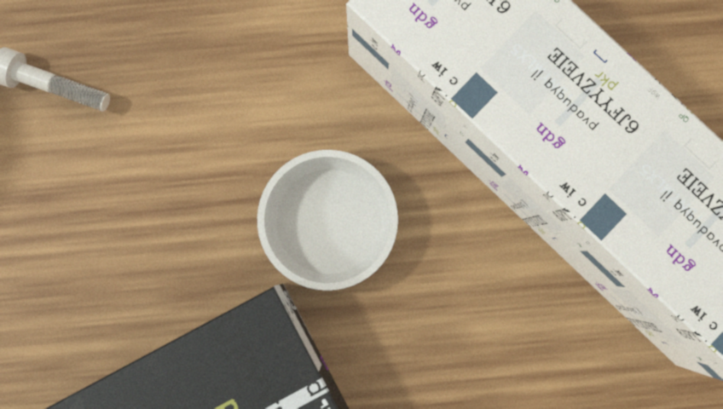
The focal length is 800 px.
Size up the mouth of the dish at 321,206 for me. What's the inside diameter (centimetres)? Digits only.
5.0
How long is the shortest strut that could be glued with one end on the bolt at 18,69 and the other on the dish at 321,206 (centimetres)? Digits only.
7.6
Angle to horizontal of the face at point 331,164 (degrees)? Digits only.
74
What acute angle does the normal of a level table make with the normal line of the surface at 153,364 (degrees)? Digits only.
0
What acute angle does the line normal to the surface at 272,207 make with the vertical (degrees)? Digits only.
75
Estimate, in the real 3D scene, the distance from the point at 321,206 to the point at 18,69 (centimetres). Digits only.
13.6
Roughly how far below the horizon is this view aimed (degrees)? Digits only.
86
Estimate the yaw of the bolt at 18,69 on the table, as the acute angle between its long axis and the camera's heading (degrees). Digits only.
72
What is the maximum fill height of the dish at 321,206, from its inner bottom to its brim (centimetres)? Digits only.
1.5
